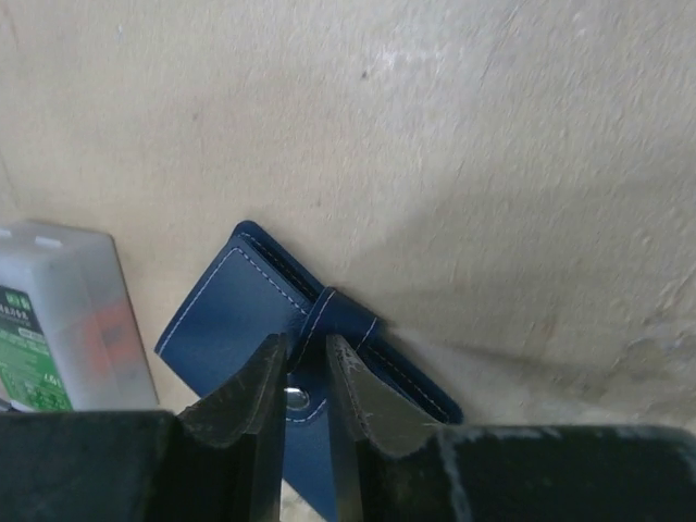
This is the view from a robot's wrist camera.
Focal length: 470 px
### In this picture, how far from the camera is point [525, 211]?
4.9 inches.

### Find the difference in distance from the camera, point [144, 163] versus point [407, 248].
1.7 inches.

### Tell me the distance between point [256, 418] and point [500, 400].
3.8 inches.

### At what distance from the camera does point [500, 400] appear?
5.8 inches.

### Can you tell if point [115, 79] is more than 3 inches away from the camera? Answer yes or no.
Yes.

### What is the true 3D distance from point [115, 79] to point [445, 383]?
6.5 inches.

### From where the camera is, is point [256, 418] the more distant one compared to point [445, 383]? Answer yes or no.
No.

